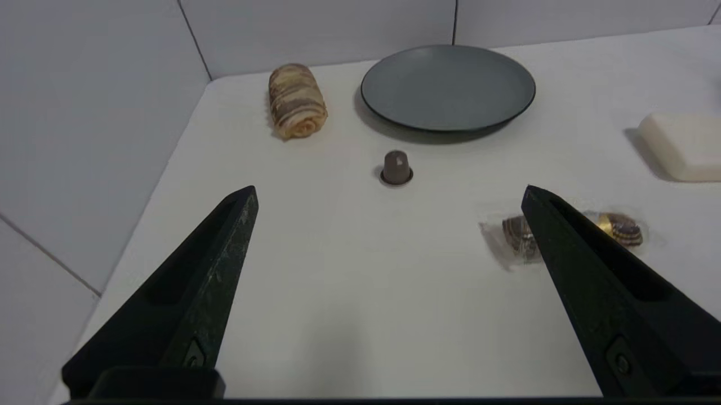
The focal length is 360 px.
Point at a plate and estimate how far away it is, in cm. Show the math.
Pixel: (439, 88)
Opposite edges: (361, 88), (535, 88)
Span in pixels = 535 - 361 = 174 px
True span: about 21.9 cm
Distance from the camera = focal length * true span / span in pixels = 360 * 21.9 / 174 = 45.3 cm
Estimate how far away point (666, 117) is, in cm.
37.8
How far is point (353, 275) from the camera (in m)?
0.318
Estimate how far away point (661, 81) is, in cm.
46.4
